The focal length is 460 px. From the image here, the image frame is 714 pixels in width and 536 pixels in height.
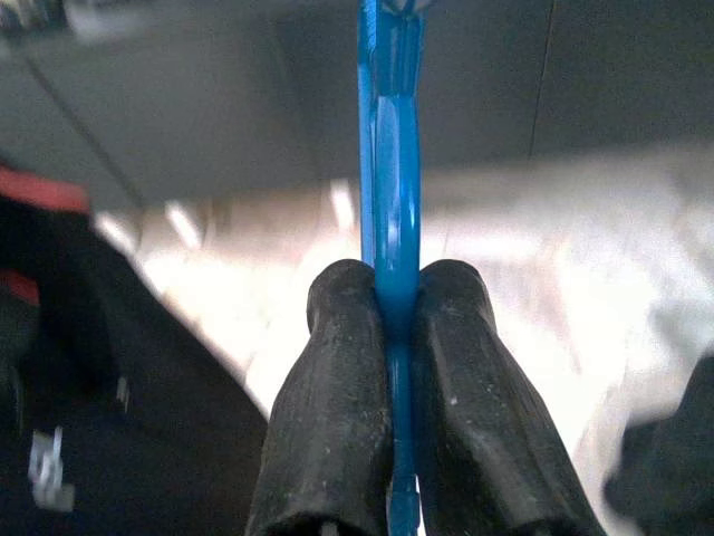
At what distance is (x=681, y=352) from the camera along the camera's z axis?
2.374 ft

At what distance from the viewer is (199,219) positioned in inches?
43.46

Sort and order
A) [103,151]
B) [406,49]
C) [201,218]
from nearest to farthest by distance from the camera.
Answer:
[406,49], [103,151], [201,218]

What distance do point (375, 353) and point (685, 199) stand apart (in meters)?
1.033

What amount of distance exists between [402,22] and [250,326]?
870 mm

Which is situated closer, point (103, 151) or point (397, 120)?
point (397, 120)

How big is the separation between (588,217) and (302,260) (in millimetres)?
587

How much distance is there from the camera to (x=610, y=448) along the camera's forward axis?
0.661m

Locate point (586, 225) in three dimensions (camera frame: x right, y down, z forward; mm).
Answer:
(444, -90, 879)

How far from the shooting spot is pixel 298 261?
3.155ft

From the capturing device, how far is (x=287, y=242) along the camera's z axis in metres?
0.996

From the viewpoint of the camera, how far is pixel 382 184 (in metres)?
0.082

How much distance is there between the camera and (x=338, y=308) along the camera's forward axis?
7.6 cm

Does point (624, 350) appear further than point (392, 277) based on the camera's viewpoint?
Yes

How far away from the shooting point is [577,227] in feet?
2.889

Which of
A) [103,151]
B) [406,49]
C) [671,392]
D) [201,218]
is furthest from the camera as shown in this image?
[201,218]

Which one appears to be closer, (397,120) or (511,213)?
(397,120)

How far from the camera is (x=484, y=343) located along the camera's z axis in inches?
2.65

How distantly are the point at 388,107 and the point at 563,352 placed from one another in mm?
775

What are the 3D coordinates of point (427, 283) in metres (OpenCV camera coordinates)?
(0.013, 0.002, 0.086)

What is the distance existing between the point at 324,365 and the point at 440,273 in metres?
0.035

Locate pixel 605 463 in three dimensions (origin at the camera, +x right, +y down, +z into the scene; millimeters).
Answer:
(357, 282, 652)
